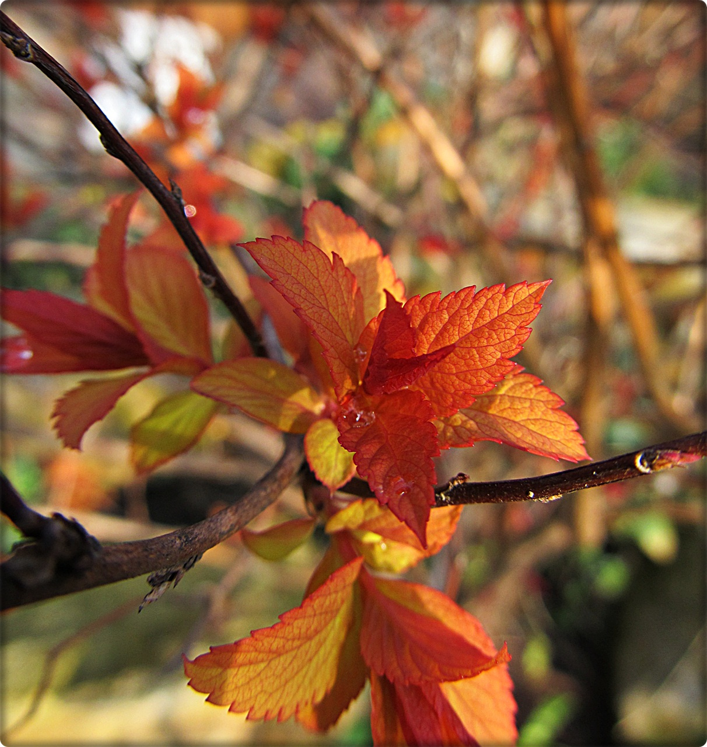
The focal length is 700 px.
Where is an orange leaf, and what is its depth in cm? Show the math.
Pixel: (283, 655)
Opposite edges: (216, 703), (362, 561)
Size in pixels = √((362 − 216)² + (703 − 561)²) = 204 px
True size ≈ 2.2 cm
Depth = focal length × true size ÷ size in pixels = 700 × 2.2 ÷ 204 = 7.5 cm
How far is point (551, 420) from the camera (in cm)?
7.4
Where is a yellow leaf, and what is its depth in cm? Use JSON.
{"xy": [328, 454], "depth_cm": 7.7}
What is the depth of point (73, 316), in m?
0.09
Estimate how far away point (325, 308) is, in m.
0.07
